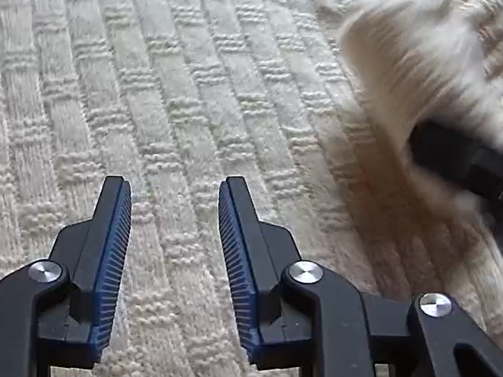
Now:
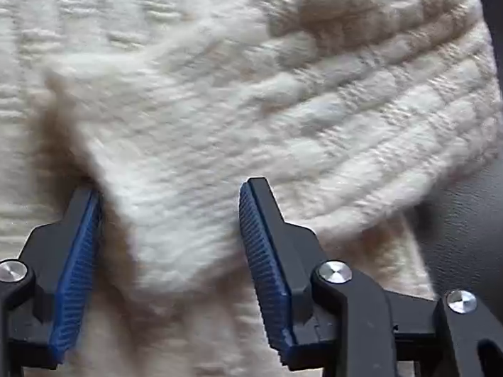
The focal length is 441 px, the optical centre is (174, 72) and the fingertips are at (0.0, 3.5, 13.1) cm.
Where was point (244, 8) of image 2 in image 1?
[337, 64]
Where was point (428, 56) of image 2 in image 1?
[493, 82]
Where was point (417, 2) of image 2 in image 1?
[476, 38]
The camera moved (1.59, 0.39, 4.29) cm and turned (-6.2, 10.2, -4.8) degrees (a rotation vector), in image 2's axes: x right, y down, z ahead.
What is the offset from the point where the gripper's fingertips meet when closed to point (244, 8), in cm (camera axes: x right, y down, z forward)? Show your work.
Same point in image 1: (337, 64)
Lens distortion: too large to triangulate
Depth by eye: about 17.0 cm
Right of the camera = (x - centre x) * depth / focal length = (244 - 174) * 17.0 / 441 = 2.7 cm
Down from the camera = (y - centre y) * depth / focal length = (8 - 72) * 17.0 / 441 = -2.5 cm
Offset = (right, down, depth) - fingertips = (2.7, -2.5, 17.0) - (0.0, 3.5, 13.1) = (2.7, -6.0, 3.9) cm
Is that point where the fingertips would close? no
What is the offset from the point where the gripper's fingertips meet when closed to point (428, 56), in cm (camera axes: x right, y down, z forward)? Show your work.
Same point in image 1: (493, 82)
Lens distortion: too large to triangulate
Depth by eye: about 19.2 cm
Right of the camera: about 12.6 cm
Down from the camera: about -0.8 cm
Offset = (right, down, depth) - fingertips = (12.6, -0.8, 19.2) - (0.0, 3.5, 13.1) = (12.6, -4.3, 6.1) cm
Is that point where the fingertips would close? no
